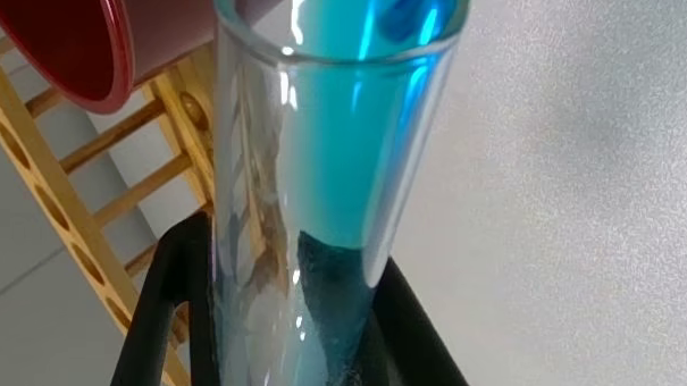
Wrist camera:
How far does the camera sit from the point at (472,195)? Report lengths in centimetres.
~23.4 cm
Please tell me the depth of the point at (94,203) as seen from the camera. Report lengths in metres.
~0.514 m
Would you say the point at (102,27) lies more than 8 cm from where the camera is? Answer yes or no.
yes
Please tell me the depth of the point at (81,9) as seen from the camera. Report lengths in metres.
~0.168 m
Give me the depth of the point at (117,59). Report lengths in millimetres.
~123 mm
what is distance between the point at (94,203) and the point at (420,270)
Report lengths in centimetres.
~31.2 cm
